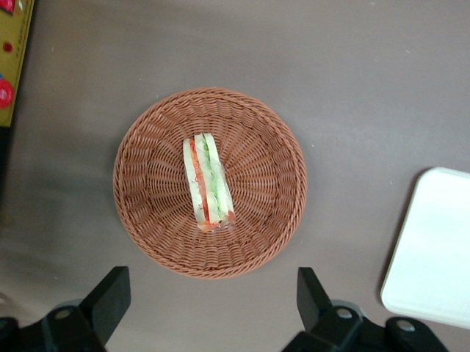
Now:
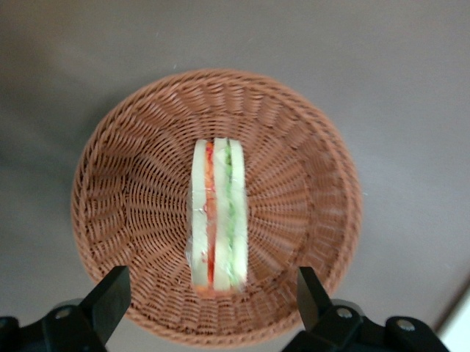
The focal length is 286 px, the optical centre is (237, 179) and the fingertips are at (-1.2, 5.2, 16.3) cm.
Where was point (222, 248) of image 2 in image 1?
[211, 199]
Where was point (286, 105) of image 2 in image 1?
[232, 101]
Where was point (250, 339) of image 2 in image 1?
[255, 264]
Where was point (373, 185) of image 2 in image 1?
[317, 137]
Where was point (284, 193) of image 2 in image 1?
[252, 160]
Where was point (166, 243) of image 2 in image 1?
[183, 215]
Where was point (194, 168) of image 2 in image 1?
[185, 158]
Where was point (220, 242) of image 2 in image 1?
[209, 196]
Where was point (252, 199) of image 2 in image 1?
[231, 169]
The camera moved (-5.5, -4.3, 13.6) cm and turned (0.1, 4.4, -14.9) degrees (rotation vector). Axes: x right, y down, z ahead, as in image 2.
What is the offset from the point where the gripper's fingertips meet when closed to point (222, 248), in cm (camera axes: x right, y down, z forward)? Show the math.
Match in image 1: (211, 199)
Lens distortion: small
Without the rotation = (211, 199) rotated by (-0.1, -4.4, 14.9) degrees = (184, 189)
Parallax in y = 189 - 248 = -59 px
Pixels from centre = 189 - 179 = 10 px
Depth = (focal length × move down - pixels from centre × move ahead) / parallax = (286 × (-4.3) - 10 × 13.6) / (-59) = (-1229.8 - 136) / (-59) = -1365.8 / (-59) = 23.1 cm
Right of the camera = (x - centre x) × depth / focal length = (222 - 237) × 23.1 / 286 = -1.2 cm
Down from the camera = (y - centre y) × depth / focal length = (248 - 179) × 23.1 / 286 = 5.6 cm
From the fingertips = (right, down, depth) - fingertips = (-1.2, 5.6, 23.1) - (-1.2, 5.2, 16.3) = (0.0, 0.4, 6.8) cm
Would the fingertips close on that exact spot? no
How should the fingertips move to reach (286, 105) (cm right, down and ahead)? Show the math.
Match in image 1: (232, 101)
Lens distortion: small
Without the rotation = (232, 101) rotated by (-0.1, -4.4, 14.9) degrees = (230, 100)
Parallax in x = 230 - 286 = -56 px
Pixels from centre = 230 - 237 = -7 px
Depth = (focal length × move right - pixels from centre × move ahead) / parallax = (286 × (-5.5) - (-7) × 13.6) / (-56) = (-1573 - (-95.2)) / (-56) = -1477.8 / (-56) = 26.4 cm
Right of the camera ≈ 4.6 cm
Down from the camera ≈ -7.0 cm
From the fingertips = (right, down, depth) - fingertips = (4.6, -7.0, 26.4) - (-1.2, 5.2, 16.3) = (5.8, -12.2, 10.1) cm
Would the fingertips close on that exact spot? no
